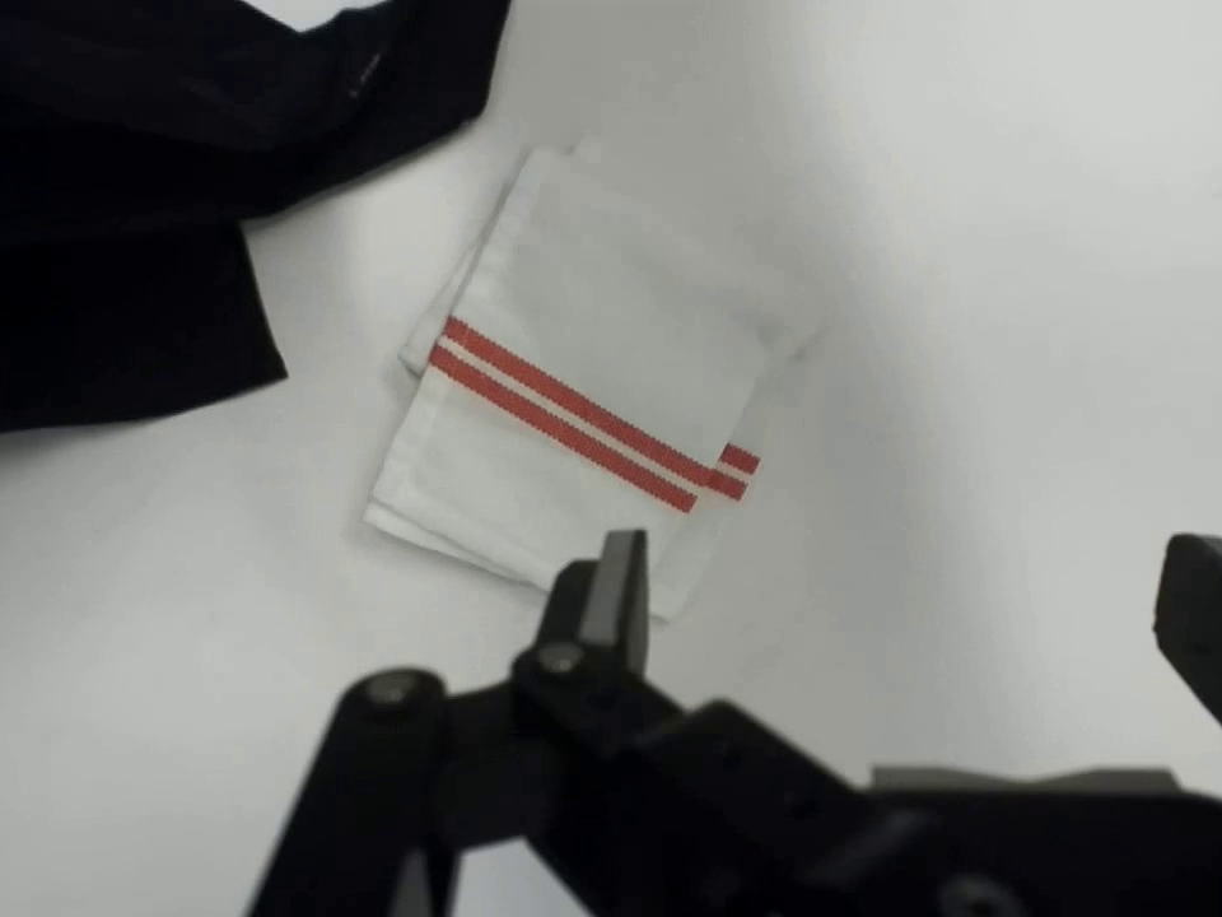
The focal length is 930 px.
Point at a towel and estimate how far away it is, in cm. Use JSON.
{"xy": [596, 371], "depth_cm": 44.7}
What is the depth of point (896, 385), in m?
0.48
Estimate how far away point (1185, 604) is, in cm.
15.3
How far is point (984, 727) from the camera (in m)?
0.50
